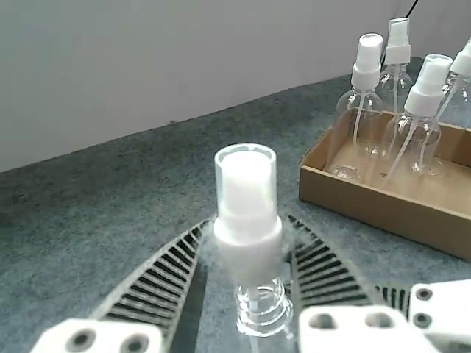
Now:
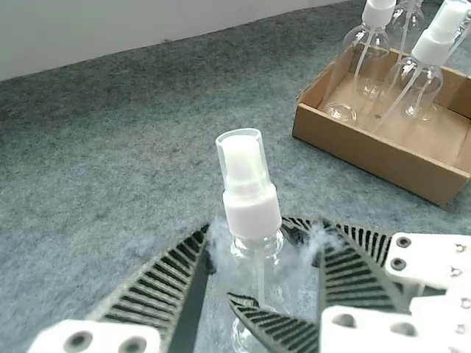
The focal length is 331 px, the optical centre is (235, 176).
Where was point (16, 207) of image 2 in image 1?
[17, 290]
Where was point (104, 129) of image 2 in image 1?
[111, 205]
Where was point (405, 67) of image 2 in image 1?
[401, 121]
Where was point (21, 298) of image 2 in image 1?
out of view
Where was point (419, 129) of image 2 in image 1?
[428, 183]
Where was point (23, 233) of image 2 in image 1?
[21, 318]
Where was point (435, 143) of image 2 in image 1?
[448, 196]
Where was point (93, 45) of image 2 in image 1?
[104, 130]
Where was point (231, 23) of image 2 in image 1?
[232, 103]
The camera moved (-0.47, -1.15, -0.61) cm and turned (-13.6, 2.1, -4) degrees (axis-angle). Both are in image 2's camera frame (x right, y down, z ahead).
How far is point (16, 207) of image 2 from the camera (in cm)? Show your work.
Same point in image 1: (17, 290)
Lens distortion: small
Without the rotation = (17, 290) rotated by (13.6, -2.1, 4) degrees = (5, 194)
Disparity in y = 194 - 207 = -13 px
Pixels from centre = 194 - 176 = 18 px
Depth = (focal length * move down - pixels from centre * move ahead) / disparity = (331 * (-1.15) - 18 * (-0.61)) / (-13) = (-380.65 - (-10.98)) / (-13) = -369.67 / (-13) = 28.4 cm
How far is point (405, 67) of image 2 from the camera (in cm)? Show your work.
Same point in image 1: (401, 121)
Lens distortion: small
Without the rotation = (401, 121) rotated by (13.6, -2.1, 4) degrees = (403, 50)
Disparity in y = 50 - 67 = -17 px
Pixels from centre = 50 - 176 = -126 px
Depth = (focal length * move down - pixels from centre * move ahead) / disparity = (331 * (-1.15) - (-126) * (-0.61)) / (-17) = (-380.65 - 76.86) / (-17) = -457.51 / (-17) = 26.9 cm
